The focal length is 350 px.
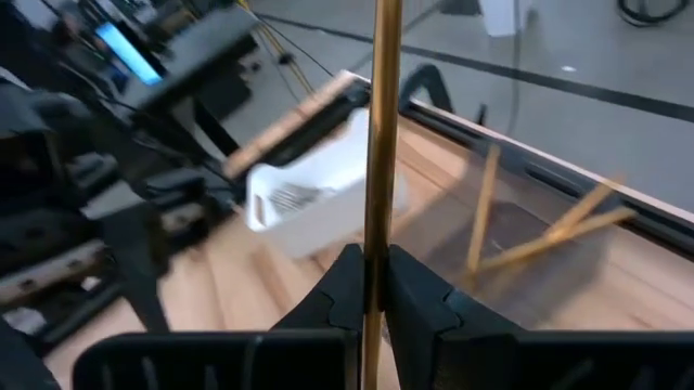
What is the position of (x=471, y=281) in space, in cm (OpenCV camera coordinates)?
(10.9, 7.2, 30.3)

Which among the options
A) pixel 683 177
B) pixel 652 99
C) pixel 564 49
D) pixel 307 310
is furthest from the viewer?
pixel 564 49

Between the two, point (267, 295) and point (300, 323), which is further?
point (267, 295)

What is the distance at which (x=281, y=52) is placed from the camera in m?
1.243

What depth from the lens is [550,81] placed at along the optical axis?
5.422 feet

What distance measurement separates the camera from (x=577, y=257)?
0.262m

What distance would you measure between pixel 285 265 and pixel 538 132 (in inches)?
54.98

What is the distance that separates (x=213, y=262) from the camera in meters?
0.549

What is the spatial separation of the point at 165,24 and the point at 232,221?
11.475 ft

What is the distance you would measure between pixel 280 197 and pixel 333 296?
17.95 inches

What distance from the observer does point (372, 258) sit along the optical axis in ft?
0.315

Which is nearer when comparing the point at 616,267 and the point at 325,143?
the point at 616,267

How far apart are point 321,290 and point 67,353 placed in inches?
27.68

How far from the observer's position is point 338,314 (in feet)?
0.208

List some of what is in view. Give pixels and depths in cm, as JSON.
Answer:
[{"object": "gold fork", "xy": [381, 129], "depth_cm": 8.7}]

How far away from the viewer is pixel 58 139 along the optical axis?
176 millimetres

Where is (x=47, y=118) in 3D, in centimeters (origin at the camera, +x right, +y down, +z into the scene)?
(-14.6, -3.9, 17.1)

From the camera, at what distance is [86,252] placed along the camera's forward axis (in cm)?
19.0
